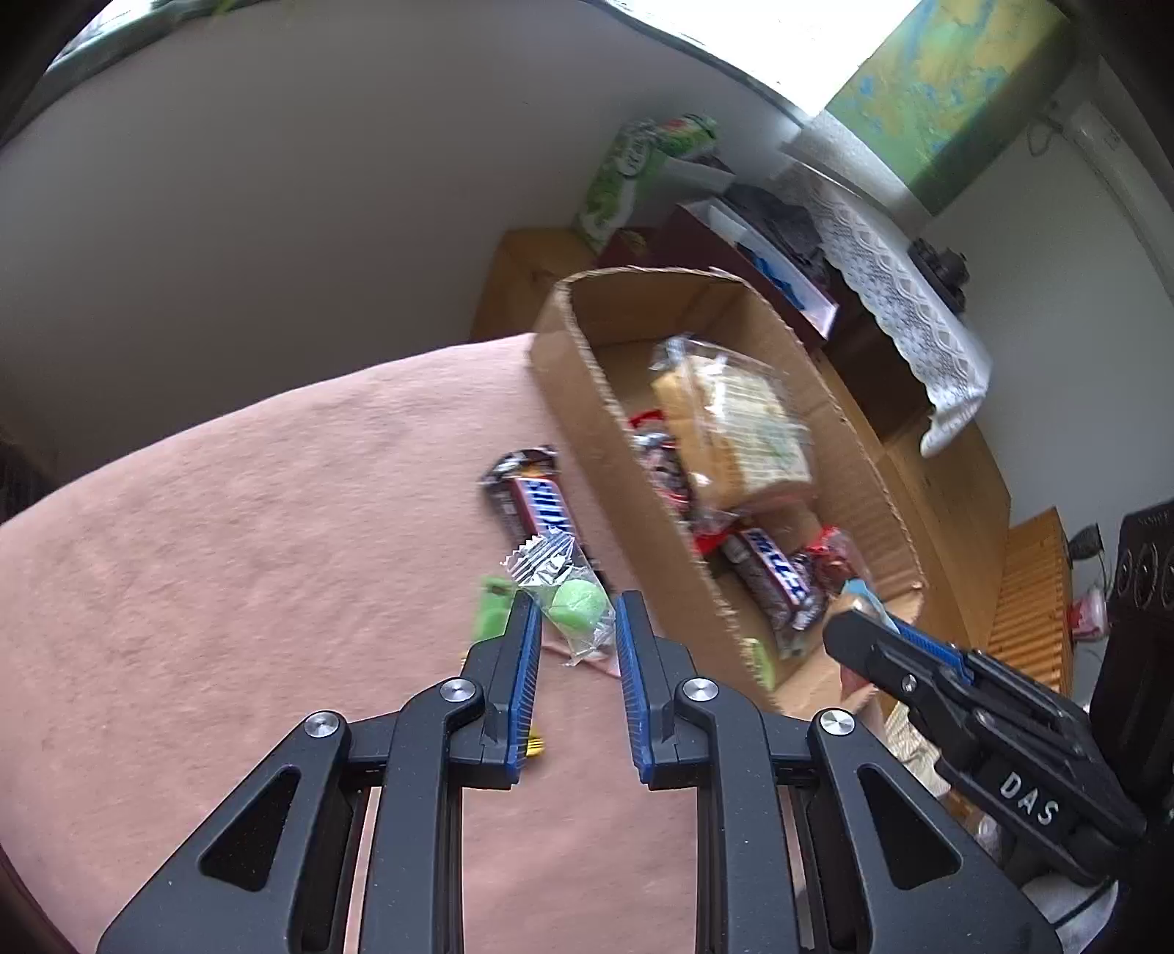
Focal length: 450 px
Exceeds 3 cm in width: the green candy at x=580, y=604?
No.
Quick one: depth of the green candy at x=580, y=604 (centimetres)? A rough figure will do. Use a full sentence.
From the viewpoint of this photo, the green candy at x=580, y=604 is 11 cm away.
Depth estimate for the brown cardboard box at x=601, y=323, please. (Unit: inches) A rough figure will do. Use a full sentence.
Looking through the camera, the brown cardboard box at x=601, y=323 is about 10 in away.
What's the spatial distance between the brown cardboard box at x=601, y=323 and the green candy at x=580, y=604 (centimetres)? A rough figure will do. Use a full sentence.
The estimated distance from the green candy at x=580, y=604 to the brown cardboard box at x=601, y=323 is 20 cm.
